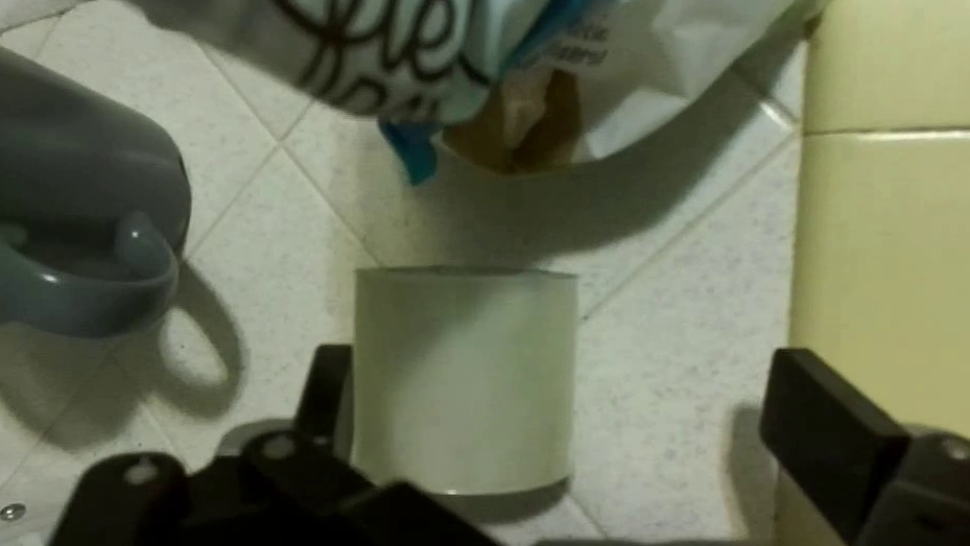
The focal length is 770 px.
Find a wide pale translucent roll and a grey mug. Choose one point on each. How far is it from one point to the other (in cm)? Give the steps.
Wide pale translucent roll: pixel (464, 330), depth ≈ 18.3 cm
Grey mug: pixel (60, 166), depth ≈ 21.4 cm
Offset across the image ≈ 11.9 cm
Depth offset = 21.4 - 18.3 = 3.1 cm
Distance = sqrt(offset across the image^2 + depth offset^2) = sqrt(11.9^2 + 3.1^2) = 12.3 cm
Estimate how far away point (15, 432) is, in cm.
32.8
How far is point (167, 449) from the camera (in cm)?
29.1
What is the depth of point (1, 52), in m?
0.218
